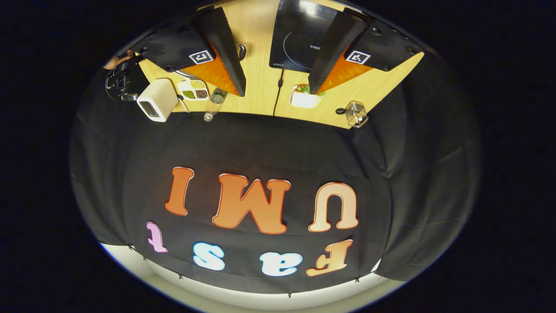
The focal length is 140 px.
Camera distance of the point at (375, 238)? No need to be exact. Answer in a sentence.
The distance between the lens and the point at (375, 238) is 572 millimetres.
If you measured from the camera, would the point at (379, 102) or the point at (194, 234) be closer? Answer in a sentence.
The nearer to the camera, of the point at (379, 102) and the point at (194, 234), is the point at (194, 234).
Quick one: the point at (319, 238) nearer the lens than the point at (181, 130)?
yes
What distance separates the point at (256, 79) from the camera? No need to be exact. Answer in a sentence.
The depth of the point at (256, 79) is 486 millimetres.
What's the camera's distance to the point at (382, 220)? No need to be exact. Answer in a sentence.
Along the camera's viewing axis, the point at (382, 220) is 619 millimetres out.
